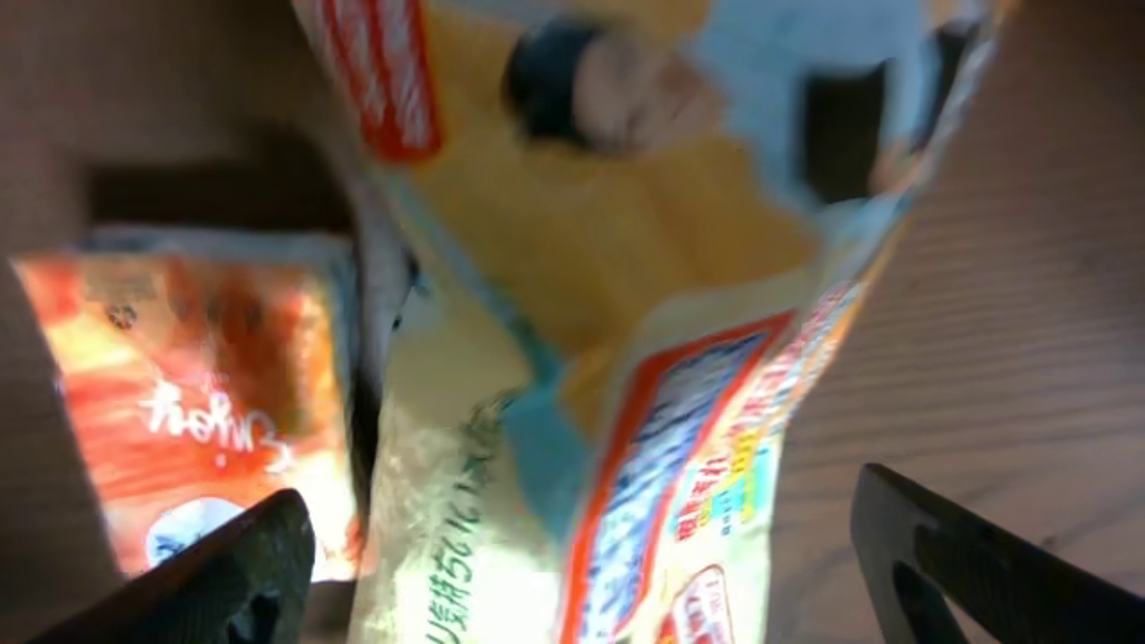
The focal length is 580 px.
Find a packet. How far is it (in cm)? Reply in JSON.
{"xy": [192, 342], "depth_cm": 10.1}
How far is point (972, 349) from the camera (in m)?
0.16
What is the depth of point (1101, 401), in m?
0.18
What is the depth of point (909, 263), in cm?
15.0
